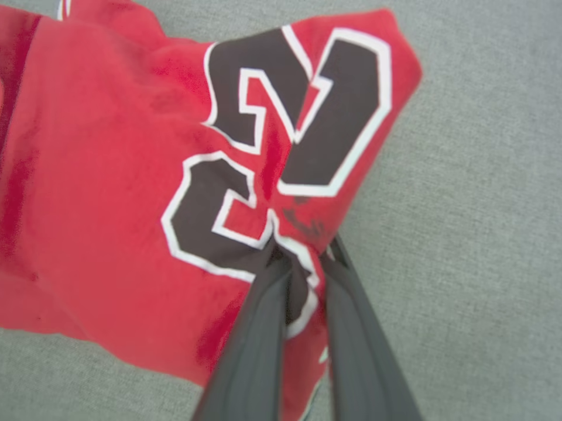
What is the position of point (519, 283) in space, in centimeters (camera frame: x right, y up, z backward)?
(13.4, -4.1, -14.8)

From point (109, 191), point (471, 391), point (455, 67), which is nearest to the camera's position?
point (109, 191)

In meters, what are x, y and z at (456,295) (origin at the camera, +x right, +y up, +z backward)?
(0.095, -0.046, -0.147)

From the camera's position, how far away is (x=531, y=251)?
0.496ft

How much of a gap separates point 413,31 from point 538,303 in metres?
0.18

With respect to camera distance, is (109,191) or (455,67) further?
(455,67)

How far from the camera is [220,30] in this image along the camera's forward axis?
6.86 inches

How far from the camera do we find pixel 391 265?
0.15 m

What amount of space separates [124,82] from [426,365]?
0.20m

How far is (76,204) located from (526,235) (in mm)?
230

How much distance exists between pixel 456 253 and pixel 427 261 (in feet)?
0.06

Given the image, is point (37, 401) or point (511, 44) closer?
point (37, 401)

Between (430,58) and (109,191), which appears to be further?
(430,58)

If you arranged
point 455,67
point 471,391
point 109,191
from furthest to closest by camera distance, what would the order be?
point 455,67, point 471,391, point 109,191

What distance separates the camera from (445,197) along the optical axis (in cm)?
15.5

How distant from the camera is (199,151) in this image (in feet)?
0.37

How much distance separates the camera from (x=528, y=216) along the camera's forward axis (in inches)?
6.08

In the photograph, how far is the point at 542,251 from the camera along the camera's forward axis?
0.496 ft

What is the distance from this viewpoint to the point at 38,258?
128 mm

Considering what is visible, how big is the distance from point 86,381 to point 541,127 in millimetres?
303

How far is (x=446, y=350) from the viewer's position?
0.470 feet

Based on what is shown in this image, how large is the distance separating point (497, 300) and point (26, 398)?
262mm

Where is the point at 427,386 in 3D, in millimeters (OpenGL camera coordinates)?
(76, -92, -141)
